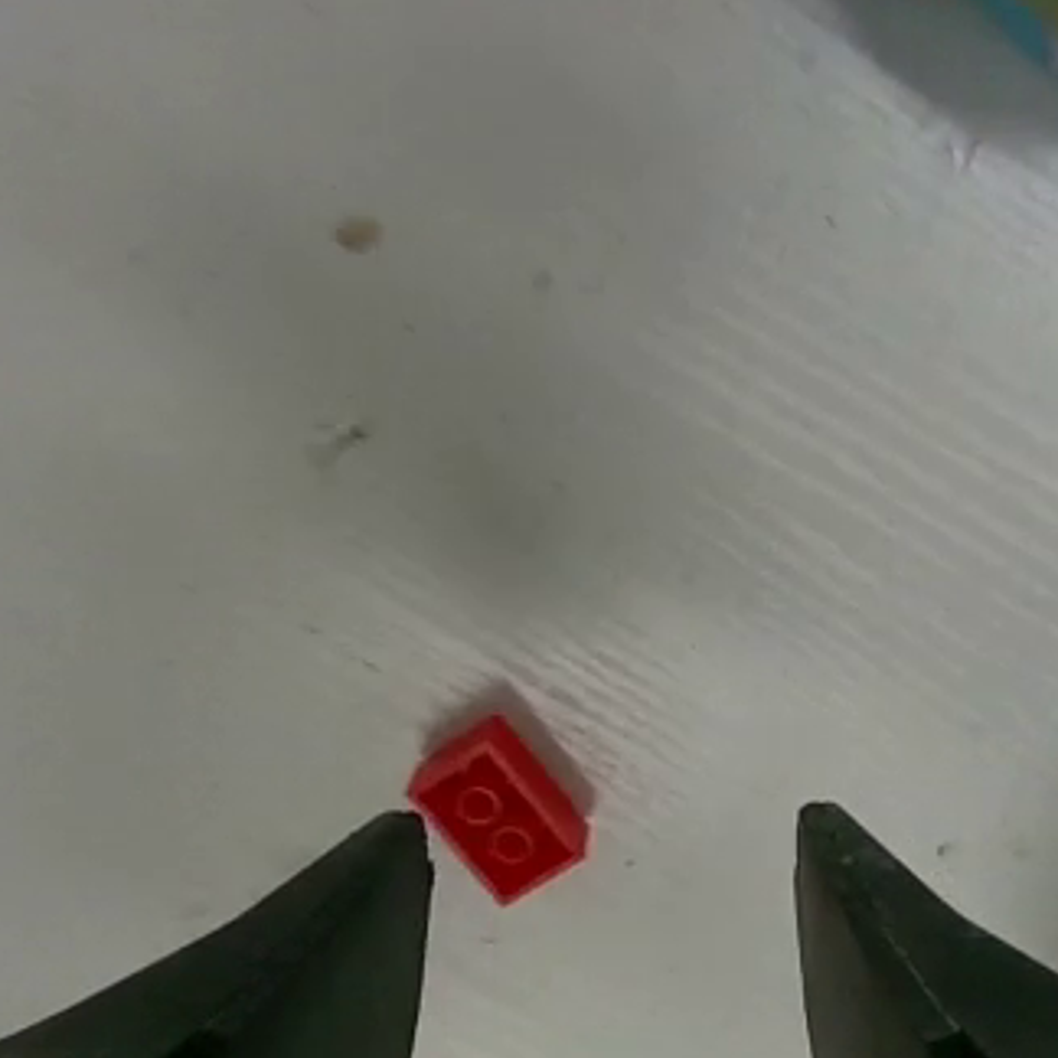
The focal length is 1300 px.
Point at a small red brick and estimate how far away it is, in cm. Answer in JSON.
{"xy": [488, 791], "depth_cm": 18.7}
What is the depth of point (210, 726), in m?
0.196
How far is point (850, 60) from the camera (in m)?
0.158
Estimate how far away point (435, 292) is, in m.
0.170
